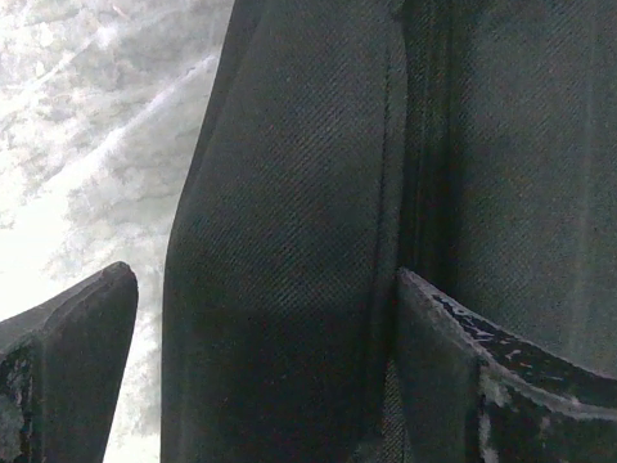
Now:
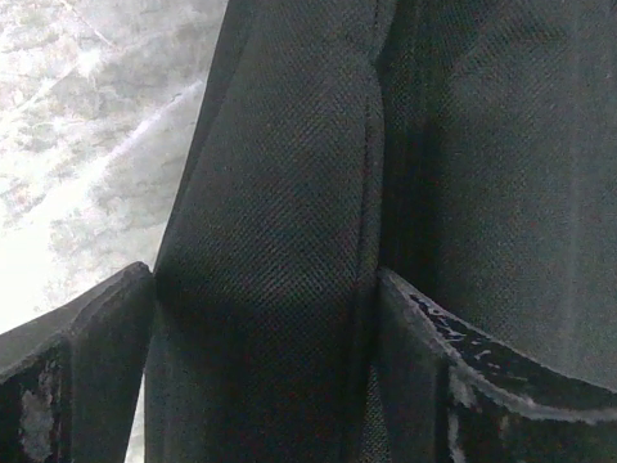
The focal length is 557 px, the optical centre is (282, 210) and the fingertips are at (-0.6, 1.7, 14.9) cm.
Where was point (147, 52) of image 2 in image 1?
[162, 26]
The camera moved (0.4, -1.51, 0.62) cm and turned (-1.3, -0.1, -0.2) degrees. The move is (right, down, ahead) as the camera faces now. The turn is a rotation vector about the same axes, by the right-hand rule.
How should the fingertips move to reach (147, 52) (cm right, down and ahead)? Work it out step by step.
Same point in image 1: (162, 26)
Lens distortion: small
With the camera's turn undone = (162, 26) rotated by (1.3, 0.1, 0.2) degrees = (163, 12)
Disparity in y = 12 - 52 = -40 px
Pixels from centre = 12 - 210 = -198 px
Depth = (focal length · move down - pixels from centre · move ahead) / disparity = (557 · (-1.51) - (-198) · 0.62) / (-40) = (-841.07 - (-122.76)) / (-40) = -718.31 / (-40) = 18.0 cm
Right of the camera = (x - centre x) · depth / focal length = (147 - 282) · 18.0 / 557 = -4.4 cm
Down from the camera = (y - centre y) · depth / focal length = (52 - 210) · 18.0 / 557 = -5.1 cm
Offset = (right, down, depth) - fingertips = (-4.4, -5.1, 18.0) - (-0.6, 1.7, 14.9) = (-3.8, -6.8, 3.1) cm
Is that point where the fingertips would close? no
